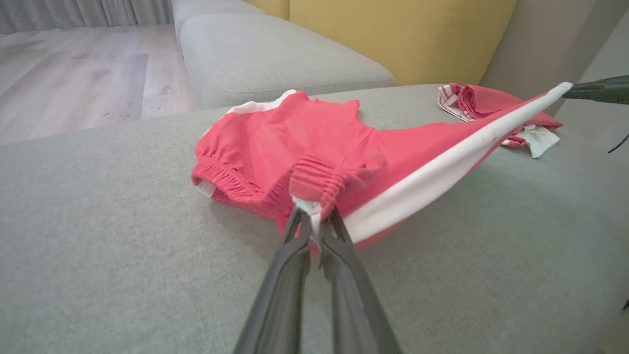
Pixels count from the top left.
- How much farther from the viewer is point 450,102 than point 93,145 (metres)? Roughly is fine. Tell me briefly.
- My estimate is 0.13 metres.
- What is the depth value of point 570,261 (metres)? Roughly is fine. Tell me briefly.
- Roughly 0.22 metres.
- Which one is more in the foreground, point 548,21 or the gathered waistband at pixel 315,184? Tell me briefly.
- the gathered waistband at pixel 315,184
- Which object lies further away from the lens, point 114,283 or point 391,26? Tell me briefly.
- Point 391,26 is the farther one.
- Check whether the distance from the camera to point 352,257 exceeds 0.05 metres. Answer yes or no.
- yes
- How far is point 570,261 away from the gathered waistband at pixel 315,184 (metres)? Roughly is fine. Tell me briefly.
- Estimated: 0.29 metres.
